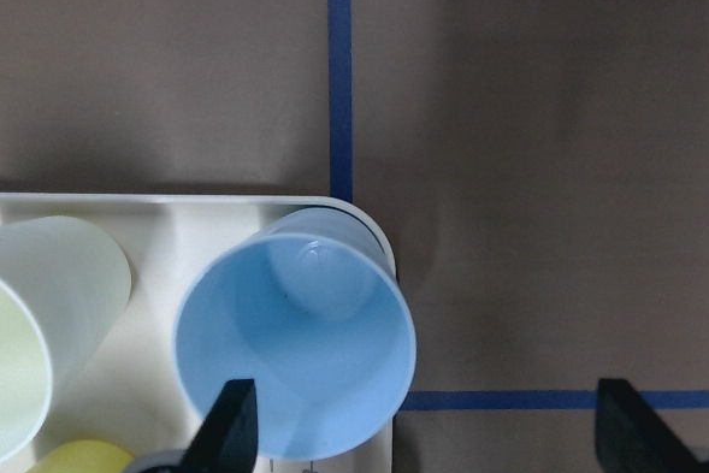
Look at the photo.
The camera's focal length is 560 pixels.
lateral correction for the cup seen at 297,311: left
